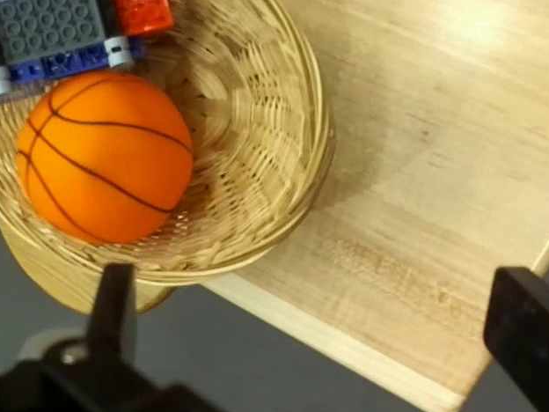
Question: Which is nearest the camera out of the round wicker basket at x=309, y=106 and the point at x=280, y=282?
Answer: round wicker basket at x=309, y=106

Question: How far away from the viewer does the toy brick vehicle at x=27, y=23 sit in cm? No need to be exact.
Answer: 28

Question: Now find how far the point at x=280, y=282 is from the toy brick vehicle at x=27, y=23. I need it in cm. No need to be exact.
Answer: 19

Question: Which is the more distant of the point at x=204, y=327 and the point at x=245, y=206?
Answer: point at x=204, y=327

Question: Depth estimate for the point at x=497, y=345, please. I need it in cm. No need to be exact.
Answer: 16

Question: How far away does the point at x=457, y=19 sit from the point where this was shot in cm? No need to be exact.
Answer: 29

Question: Quick one: depth of the point at x=428, y=220 in cm? No need to be exact.
Answer: 32

